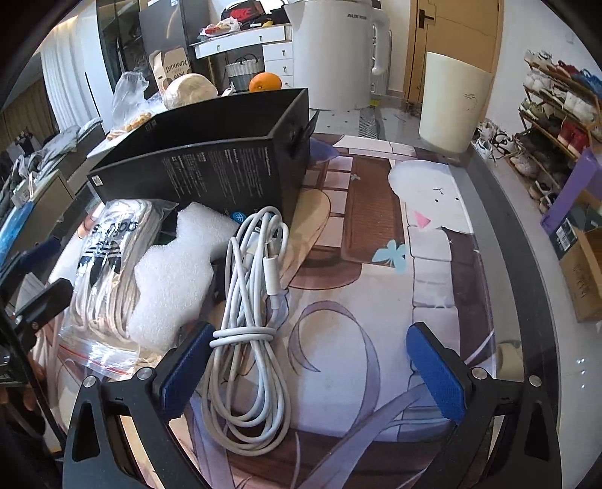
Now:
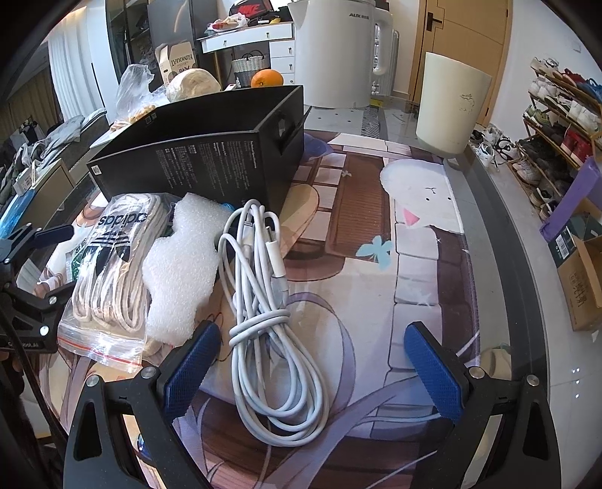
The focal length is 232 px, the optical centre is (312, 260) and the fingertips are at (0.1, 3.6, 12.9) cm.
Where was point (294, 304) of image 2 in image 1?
[314, 314]
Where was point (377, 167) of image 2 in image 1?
[384, 169]
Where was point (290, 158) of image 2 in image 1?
[298, 163]
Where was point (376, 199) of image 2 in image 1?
[386, 202]
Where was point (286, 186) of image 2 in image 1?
[296, 191]
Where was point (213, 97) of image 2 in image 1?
[214, 103]
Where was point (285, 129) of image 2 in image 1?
[294, 134]
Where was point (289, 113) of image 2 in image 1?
[298, 117]
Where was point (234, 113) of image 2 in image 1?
[241, 119]
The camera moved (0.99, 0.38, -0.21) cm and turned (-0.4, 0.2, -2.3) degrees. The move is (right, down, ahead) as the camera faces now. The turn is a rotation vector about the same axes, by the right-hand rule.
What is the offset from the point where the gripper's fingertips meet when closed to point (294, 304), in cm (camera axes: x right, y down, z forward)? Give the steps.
Match in image 1: (314, 314)
Lens distortion: small
Without the rotation = (314, 314) rotated by (0.4, -0.2, 2.3) degrees = (311, 312)
Parallax in x = 311 - 294 = 17 px
Pixels from centre = 311 - 312 = -1 px
Depth = (focal length × move right - pixels from centre × move ahead) / parallax = (232 × 0.99 - (-1) × (-0.21)) / 17 = (229.68 - 0.21) / 17 = 229.47 / 17 = 13.5 cm
Right of the camera = (x - centre x) × depth / focal length = (294 - 312) × 13.5 / 232 = -1.0 cm
Down from the camera = (y - centre y) × depth / focal length = (304 - 260) × 13.5 / 232 = 2.6 cm
From the fingertips = (right, down, depth) - fingertips = (-1.0, 2.6, 13.5) - (0.1, 3.6, 12.9) = (-1.1, -1.0, 0.6) cm
If I closed now, would that point be between the fingertips? maybe
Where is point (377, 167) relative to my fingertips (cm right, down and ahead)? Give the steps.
Match in image 1: (384, 169)
Lens distortion: too large to triangulate
Estimated depth ≈ 20.8 cm
Right of the camera ≈ 6.4 cm
Down from the camera ≈ -9.1 cm
From the fingertips = (right, down, depth) - fingertips = (6.4, -9.1, 20.8) - (0.1, 3.6, 12.9) = (6.3, -12.7, 7.9) cm
If I closed now, would that point be between the fingertips? no
